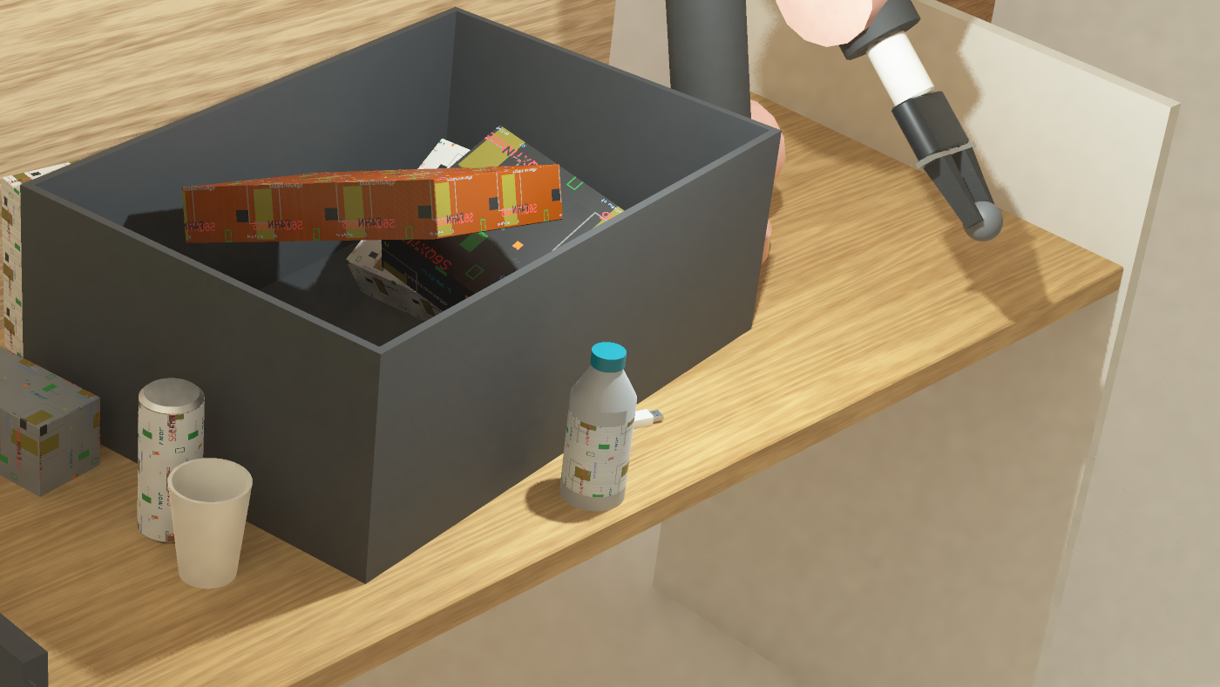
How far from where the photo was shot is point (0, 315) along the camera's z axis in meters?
2.59

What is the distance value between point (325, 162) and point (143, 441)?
51.9 cm

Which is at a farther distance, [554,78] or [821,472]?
[821,472]

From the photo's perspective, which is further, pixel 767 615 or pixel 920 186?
pixel 767 615

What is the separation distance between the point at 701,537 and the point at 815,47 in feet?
2.41

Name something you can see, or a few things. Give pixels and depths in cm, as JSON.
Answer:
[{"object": "box", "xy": [373, 204], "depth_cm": 207.7}, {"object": "bottle", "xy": [599, 432], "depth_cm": 210.4}]

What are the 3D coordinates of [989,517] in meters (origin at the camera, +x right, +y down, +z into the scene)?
(0.451, 0.207, 2.910)

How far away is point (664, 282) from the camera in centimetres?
226.3

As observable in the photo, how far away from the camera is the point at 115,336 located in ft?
6.85

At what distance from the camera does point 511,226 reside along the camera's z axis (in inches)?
84.19

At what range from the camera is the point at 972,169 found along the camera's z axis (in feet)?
7.96

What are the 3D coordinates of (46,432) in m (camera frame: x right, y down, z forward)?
(-0.472, 0.075, 2.049)

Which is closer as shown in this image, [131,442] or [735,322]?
[131,442]

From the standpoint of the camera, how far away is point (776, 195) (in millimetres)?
2729

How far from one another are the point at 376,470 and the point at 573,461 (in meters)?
0.23

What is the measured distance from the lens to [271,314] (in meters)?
1.96

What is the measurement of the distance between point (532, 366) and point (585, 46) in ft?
3.52

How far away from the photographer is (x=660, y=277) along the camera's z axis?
2253 millimetres
